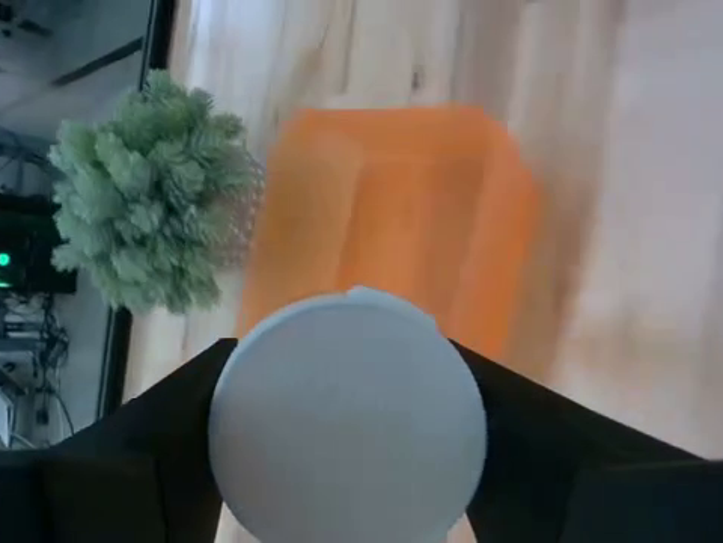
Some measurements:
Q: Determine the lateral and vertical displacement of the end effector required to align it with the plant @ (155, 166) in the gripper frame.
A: left by 8.4 centimetres, up by 2.3 centimetres
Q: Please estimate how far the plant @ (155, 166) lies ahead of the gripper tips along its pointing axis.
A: about 16.5 centimetres
